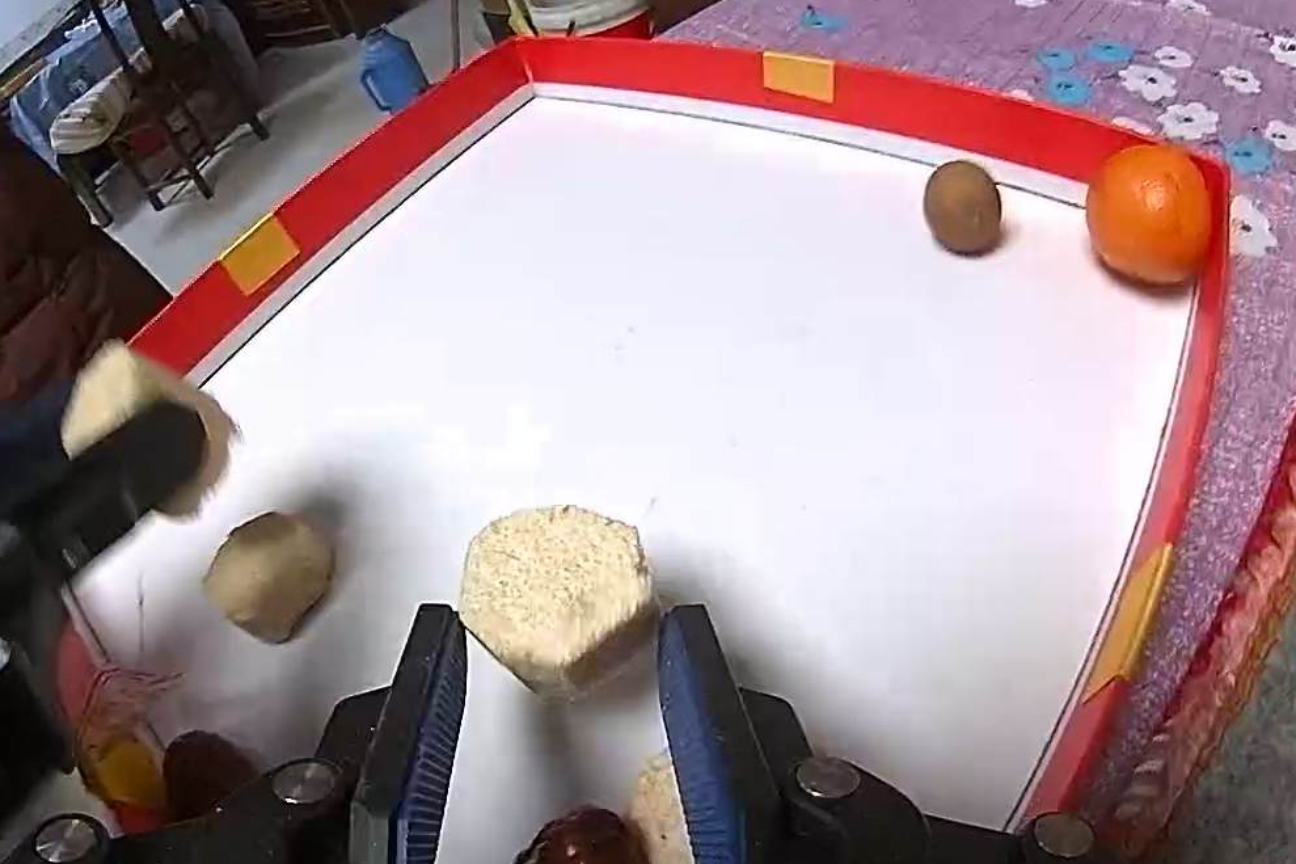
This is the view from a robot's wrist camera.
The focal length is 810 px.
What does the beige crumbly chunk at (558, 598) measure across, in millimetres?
approximately 30 millimetres
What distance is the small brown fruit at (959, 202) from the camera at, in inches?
approximately 6.9 inches
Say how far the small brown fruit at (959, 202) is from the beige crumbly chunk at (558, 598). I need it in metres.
approximately 0.140 metres
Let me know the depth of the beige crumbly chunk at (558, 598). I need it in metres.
approximately 0.118 metres
